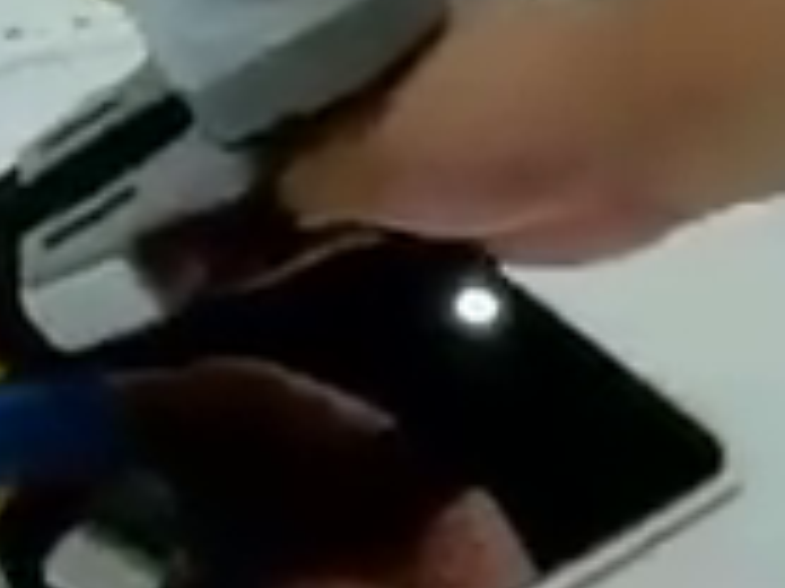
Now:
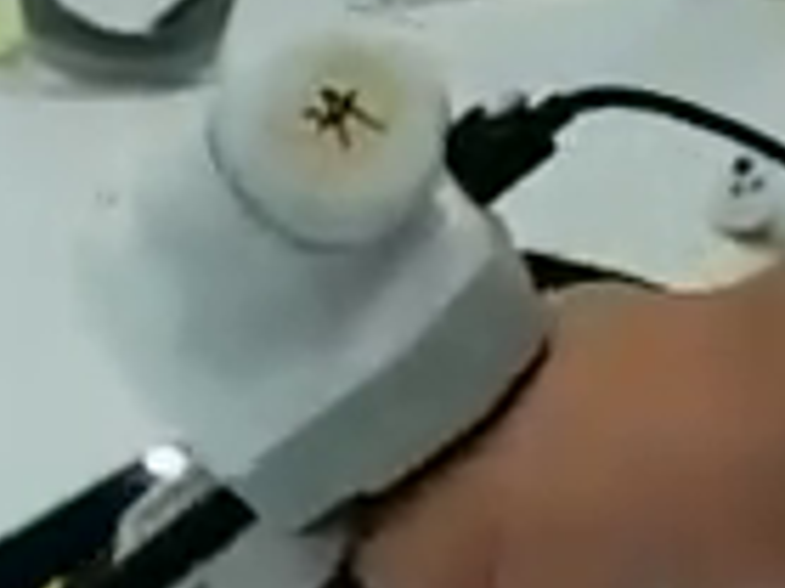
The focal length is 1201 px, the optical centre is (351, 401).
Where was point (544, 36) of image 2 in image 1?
out of view
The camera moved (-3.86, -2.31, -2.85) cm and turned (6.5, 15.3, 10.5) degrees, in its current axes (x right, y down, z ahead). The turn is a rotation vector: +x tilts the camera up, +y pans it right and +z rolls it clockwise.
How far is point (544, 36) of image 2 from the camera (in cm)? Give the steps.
Same point in image 1: out of view, so can't triangulate
Estimated depth: about 118.4 cm
